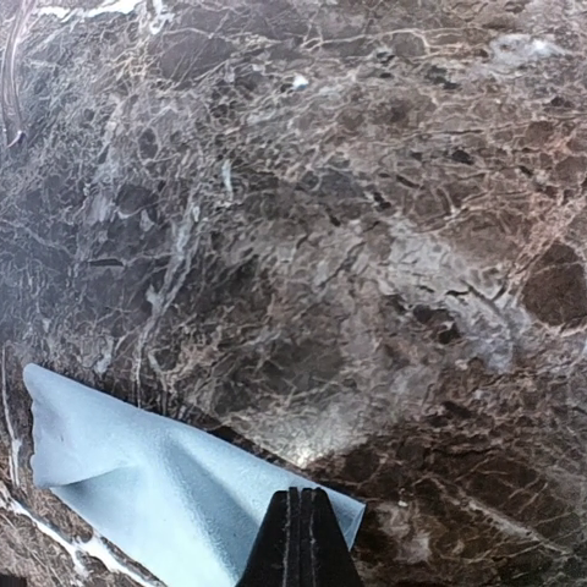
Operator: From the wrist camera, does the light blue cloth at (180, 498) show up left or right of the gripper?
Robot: Left
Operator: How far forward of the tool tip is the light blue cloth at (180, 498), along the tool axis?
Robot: About 1.2 centimetres
